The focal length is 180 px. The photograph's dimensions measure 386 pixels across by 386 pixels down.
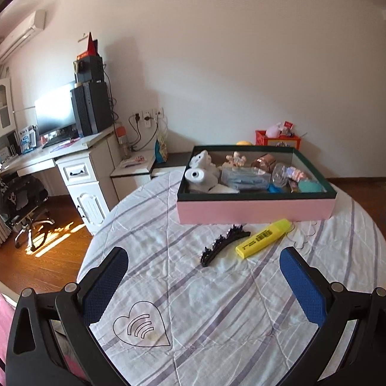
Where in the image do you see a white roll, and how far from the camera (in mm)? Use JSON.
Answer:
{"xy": [196, 176], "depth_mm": 328}

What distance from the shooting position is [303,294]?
0.068 metres

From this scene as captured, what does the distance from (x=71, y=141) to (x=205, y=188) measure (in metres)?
1.218

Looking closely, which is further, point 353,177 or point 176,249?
point 353,177

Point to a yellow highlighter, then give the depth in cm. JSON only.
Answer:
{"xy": [262, 242], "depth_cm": 24.6}

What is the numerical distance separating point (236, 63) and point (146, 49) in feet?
2.333

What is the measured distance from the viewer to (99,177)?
3.504 feet

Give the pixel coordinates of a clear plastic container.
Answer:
(243, 178)

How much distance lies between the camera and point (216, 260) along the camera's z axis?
0.240 m

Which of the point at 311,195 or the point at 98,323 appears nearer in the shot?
the point at 98,323

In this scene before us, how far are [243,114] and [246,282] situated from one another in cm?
139.4

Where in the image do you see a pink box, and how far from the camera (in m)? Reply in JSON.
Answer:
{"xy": [254, 209], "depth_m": 0.282}

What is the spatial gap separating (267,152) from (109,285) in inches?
18.85

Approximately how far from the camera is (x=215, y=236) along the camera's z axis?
0.926ft

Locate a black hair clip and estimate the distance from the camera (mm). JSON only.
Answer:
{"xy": [224, 244], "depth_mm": 257}

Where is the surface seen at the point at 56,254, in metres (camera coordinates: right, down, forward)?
(-1.139, 0.499, 1.135)

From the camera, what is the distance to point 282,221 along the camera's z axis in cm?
27.0

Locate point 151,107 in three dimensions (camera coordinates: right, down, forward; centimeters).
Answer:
(-33.4, -67.9, 131.1)

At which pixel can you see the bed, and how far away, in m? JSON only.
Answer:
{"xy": [213, 296], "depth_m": 0.193}

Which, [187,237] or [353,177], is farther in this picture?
[353,177]

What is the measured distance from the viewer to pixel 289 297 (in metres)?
0.175

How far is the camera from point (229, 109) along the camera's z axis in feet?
4.333

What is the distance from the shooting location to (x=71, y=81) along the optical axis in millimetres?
1128
